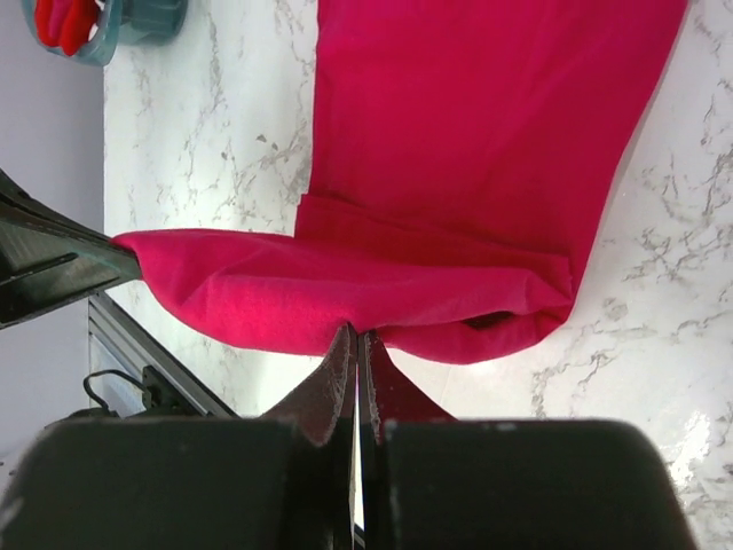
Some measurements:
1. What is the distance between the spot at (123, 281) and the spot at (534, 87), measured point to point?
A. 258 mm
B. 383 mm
A
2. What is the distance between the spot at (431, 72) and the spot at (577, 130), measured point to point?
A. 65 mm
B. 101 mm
B
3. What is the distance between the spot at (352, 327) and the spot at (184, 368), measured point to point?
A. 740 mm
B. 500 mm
B
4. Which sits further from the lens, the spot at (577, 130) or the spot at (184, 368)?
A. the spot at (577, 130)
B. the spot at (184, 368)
B
